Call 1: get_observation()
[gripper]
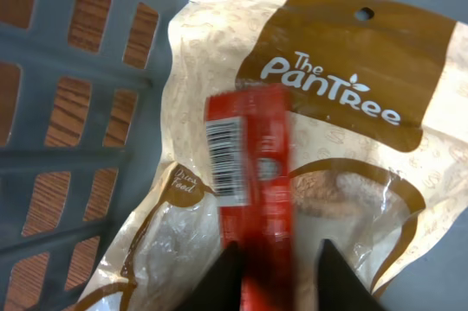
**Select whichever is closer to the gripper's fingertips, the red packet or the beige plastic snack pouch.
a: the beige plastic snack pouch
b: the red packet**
b

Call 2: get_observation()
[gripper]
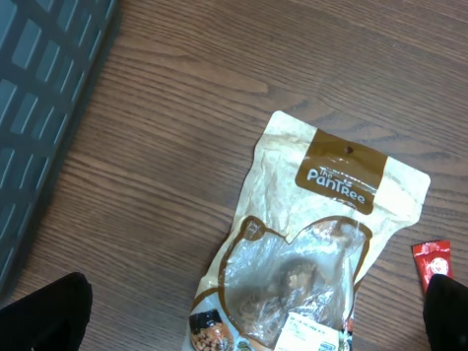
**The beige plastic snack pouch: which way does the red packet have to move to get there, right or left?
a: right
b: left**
b

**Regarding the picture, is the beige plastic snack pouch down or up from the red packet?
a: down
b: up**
b

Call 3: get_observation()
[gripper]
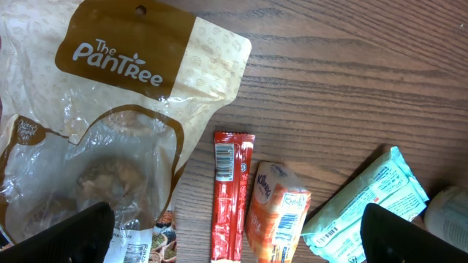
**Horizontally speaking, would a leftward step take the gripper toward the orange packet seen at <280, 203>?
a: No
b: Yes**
a

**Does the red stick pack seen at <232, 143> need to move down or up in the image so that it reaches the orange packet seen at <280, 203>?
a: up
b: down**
b

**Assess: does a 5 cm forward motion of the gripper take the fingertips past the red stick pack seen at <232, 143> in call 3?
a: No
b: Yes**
a

